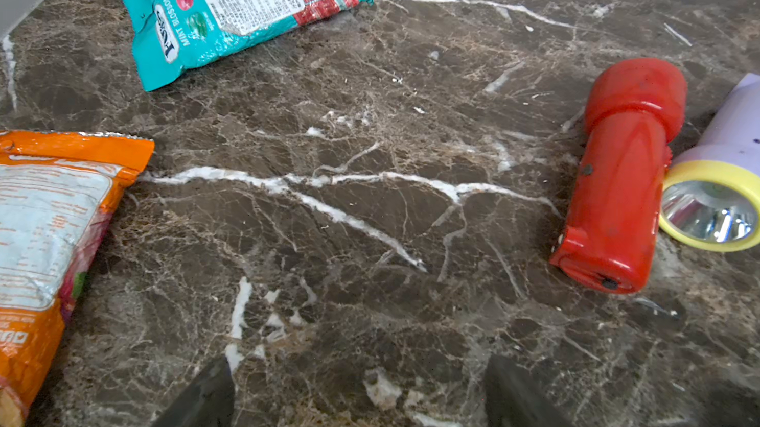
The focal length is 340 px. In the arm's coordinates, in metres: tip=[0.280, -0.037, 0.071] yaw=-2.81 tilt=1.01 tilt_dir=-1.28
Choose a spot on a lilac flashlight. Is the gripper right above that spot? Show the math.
Lilac flashlight: at (725, 189)
Where the gripper would land: (348, 386)
Error right in the picture ≈ 0.175 m
Error up in the picture ≈ 0.074 m
Picture right, in the arm's axes = (cos(yaw), sin(yaw)) = (cos(-2.81), sin(-2.81)) = (-0.946, -0.326)
Picture up, in the arm's axes = (-sin(yaw), cos(yaw)) = (0.326, -0.946)
Move = error right · picture right + error up · picture up = 0.175 · (-0.946, -0.326) + 0.074 · (0.326, -0.946) = (-0.141, -0.127) m
Goal = tip + move = (0.280, -0.037) + (-0.141, -0.127) = (0.139, -0.164) m
Length of the move = √((-0.141)² + (-0.127)²) = 0.190 m
Lined up (within 0.02 m)? 0.190 ≥ 0.02, so no
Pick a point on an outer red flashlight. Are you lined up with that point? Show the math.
Outer red flashlight: at (636, 101)
Where the gripper would land: (348, 386)
Error right in the picture ≈ 0.150 m
Error up in the picture ≈ 0.122 m
Picture right, in the arm's axes = (cos(yaw), sin(yaw)) = (cos(-2.81), sin(-2.81)) = (-0.946, -0.326)
Picture up, in the arm's axes = (-sin(yaw), cos(yaw)) = (0.326, -0.946)
Move = error right · picture right + error up · picture up = 0.150 · (-0.946, -0.326) + 0.122 · (0.326, -0.946) = (-0.102, -0.164) m
Goal = tip + move = (0.280, -0.037) + (-0.102, -0.164) = (0.178, -0.201) m
Length of the move = √((-0.102)² + (-0.164)²) = 0.193 m
Lined up (within 0.02 m)? 0.193 ≥ 0.02, so no
